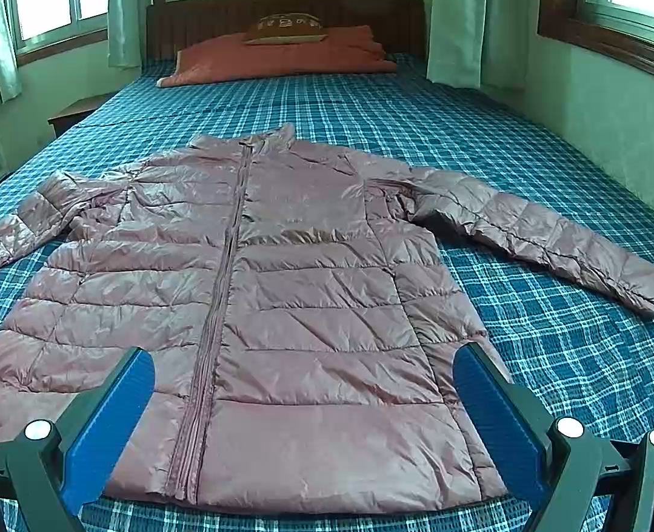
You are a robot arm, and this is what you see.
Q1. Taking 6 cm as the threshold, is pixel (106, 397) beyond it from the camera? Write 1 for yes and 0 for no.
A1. 1

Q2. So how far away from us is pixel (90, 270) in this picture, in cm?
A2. about 39.1 cm

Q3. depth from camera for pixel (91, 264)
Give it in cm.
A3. about 39.5 cm

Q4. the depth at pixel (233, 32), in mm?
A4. about 1676 mm

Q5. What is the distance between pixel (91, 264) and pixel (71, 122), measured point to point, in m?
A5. about 1.702 m

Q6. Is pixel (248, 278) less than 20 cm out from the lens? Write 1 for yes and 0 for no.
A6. 0

